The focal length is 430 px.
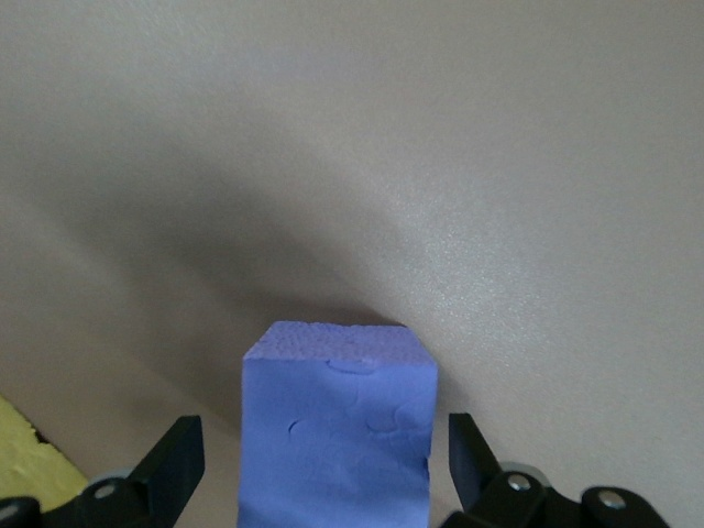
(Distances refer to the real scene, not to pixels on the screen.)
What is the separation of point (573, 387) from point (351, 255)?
0.365 feet

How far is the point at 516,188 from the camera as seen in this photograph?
0.176 m

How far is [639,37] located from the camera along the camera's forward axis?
0.173 meters

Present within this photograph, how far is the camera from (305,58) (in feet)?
0.563

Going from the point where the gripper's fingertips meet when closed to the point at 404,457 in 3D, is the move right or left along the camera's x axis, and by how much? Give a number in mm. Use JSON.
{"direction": "right", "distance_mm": 25}

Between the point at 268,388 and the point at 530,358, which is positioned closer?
the point at 268,388

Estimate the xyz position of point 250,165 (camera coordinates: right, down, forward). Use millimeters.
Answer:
(-43, -41, 174)

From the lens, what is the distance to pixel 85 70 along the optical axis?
0.171 m

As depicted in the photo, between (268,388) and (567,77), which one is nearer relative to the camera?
(268,388)

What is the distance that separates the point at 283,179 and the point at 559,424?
157 millimetres

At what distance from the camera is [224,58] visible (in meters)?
0.171

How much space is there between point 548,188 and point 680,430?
12.1 cm

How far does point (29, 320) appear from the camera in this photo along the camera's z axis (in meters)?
0.177

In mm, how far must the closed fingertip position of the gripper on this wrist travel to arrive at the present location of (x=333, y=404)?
50

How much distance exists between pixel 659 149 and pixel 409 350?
139 millimetres

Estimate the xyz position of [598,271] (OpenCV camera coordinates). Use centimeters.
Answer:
(10.3, 0.2, 17.9)

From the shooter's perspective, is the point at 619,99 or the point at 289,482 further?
the point at 619,99

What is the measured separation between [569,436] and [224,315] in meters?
0.157

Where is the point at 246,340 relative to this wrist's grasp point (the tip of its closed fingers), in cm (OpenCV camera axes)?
(-3.4, -2.8, 1.5)

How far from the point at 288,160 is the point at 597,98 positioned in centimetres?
13.0

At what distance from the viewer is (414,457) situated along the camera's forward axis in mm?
119

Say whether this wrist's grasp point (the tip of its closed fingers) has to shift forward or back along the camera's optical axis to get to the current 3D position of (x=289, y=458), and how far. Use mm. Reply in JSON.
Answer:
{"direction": "back", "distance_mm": 45}

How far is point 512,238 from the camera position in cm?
17.7

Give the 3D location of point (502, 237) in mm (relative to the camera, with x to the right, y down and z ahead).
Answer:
(62, -12, 177)

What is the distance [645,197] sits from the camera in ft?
0.581
